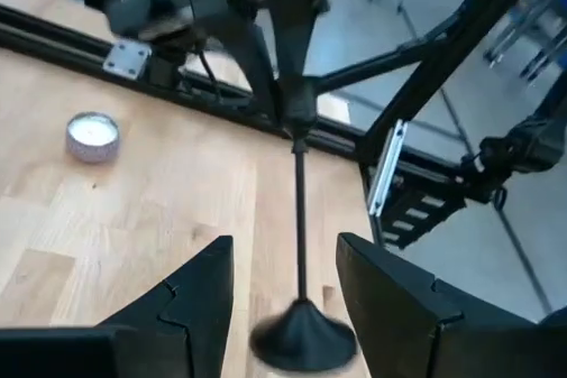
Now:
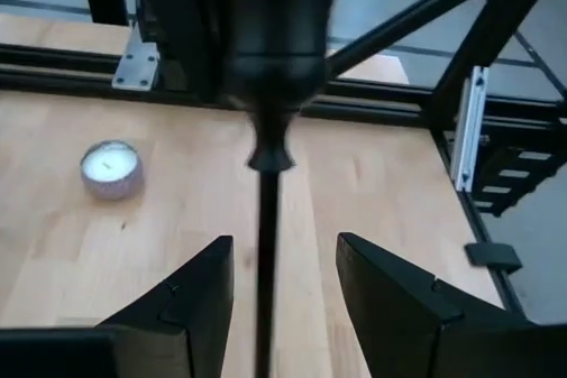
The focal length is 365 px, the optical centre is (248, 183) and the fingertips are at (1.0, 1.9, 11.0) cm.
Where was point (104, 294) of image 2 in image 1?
[70, 238]
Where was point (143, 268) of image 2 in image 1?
[106, 224]
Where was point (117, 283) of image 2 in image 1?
[82, 231]
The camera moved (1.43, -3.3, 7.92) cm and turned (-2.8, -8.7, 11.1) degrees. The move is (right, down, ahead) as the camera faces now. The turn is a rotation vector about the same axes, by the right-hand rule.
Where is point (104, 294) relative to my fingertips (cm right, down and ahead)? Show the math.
Same point in image 1: (70, 238)
Lens distortion: small
Without the rotation = (70, 238) rotated by (2.8, 8.7, -11.1) degrees = (146, 243)
Shift in y = 243 - 294 = -51 px
Pixels from centre = 243 - 183 = 60 px
Depth = (focal length × move down - pixels from centre × move ahead) / shift = (365 × (-3.3) - 60 × 7.92) / (-51) = (-1204.5 - 475.2) / (-51) = -1679.7 / (-51) = 32.9 cm
Right of the camera ≈ -13.1 cm
Down from the camera ≈ 10.1 cm
From the fingertips = (right, down, depth) - fingertips = (-13.1, 10.1, 32.9) - (1.0, 1.9, 11.0) = (-14.1, 8.2, 21.9) cm
Between the fingers? no
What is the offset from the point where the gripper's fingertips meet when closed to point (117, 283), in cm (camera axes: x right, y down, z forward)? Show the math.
Same point in image 1: (82, 231)
Lens distortion: small
Without the rotation = (82, 231) rotated by (2.8, 8.7, -11.1) degrees = (155, 235)
Shift in y = 235 - 283 = -48 px
Pixels from centre = 235 - 183 = 52 px
Depth = (focal length × move down - pixels from centre × move ahead) / shift = (365 × (-3.3) - 52 × 7.92) / (-48) = (-1204.5 - 411.84) / (-48) = -1616.34 / (-48) = 33.7 cm
Right of the camera ≈ -12.3 cm
Down from the camera ≈ 9.4 cm
From the fingertips = (right, down, depth) - fingertips = (-12.3, 9.4, 33.7) - (1.0, 1.9, 11.0) = (-13.3, 7.5, 22.7) cm
Between the fingers? no
